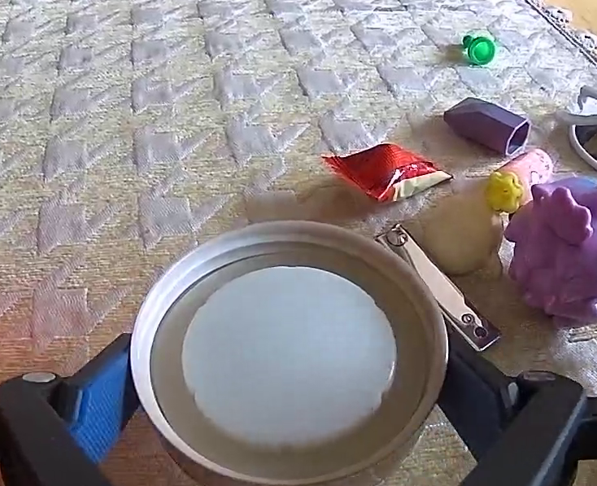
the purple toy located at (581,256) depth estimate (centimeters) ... 17.3
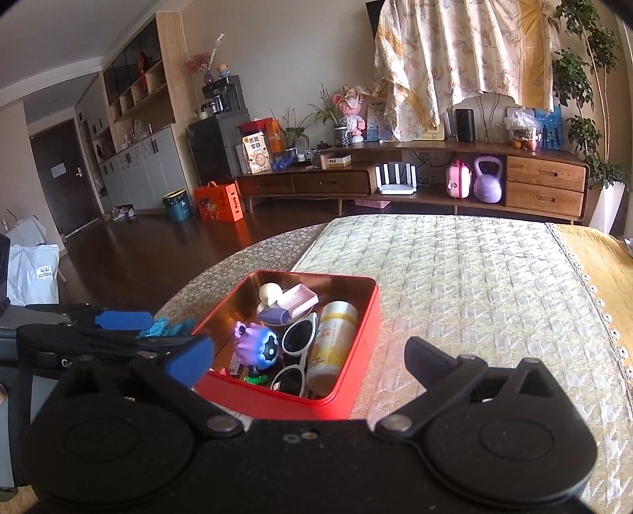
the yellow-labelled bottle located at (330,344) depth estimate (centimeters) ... 27.8
